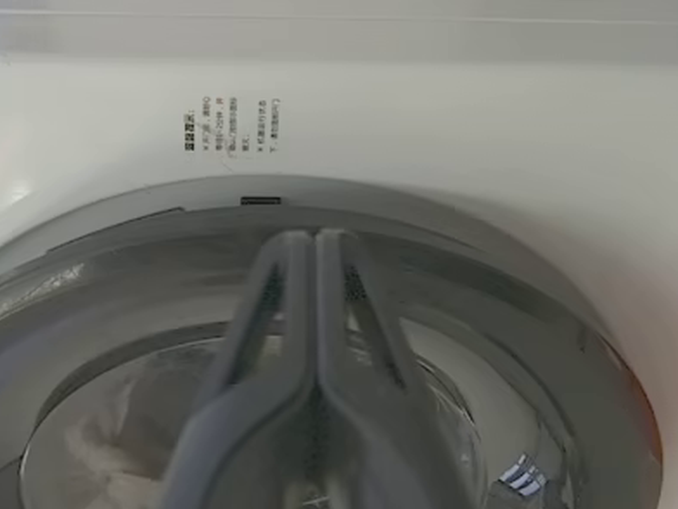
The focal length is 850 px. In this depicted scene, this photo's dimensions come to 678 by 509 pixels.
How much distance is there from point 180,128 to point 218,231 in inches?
1.90

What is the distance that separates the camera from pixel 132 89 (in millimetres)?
356

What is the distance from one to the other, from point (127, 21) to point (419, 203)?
159 millimetres

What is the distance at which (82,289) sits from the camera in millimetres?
383

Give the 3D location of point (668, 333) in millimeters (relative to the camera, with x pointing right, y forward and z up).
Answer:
(175, 478, -40)

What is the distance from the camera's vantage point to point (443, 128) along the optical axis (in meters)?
0.381

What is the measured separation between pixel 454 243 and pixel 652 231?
0.372 ft

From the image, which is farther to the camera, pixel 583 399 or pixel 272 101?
pixel 583 399

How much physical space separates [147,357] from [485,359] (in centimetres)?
17.0

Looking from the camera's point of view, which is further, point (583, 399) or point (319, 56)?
point (583, 399)

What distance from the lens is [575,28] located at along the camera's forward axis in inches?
15.34

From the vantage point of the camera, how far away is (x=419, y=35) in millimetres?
376

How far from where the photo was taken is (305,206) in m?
0.379

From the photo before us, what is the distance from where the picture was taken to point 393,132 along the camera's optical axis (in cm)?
38.0

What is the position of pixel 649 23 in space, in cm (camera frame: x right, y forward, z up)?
(14.6, 39.6, 10.9)

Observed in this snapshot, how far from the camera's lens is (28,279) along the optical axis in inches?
15.12

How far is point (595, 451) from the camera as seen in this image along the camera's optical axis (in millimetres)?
470

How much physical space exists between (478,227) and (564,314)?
0.179 ft

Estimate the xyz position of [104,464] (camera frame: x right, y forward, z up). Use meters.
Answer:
(-0.138, 0.513, -0.121)

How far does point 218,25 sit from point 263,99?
4.4 centimetres
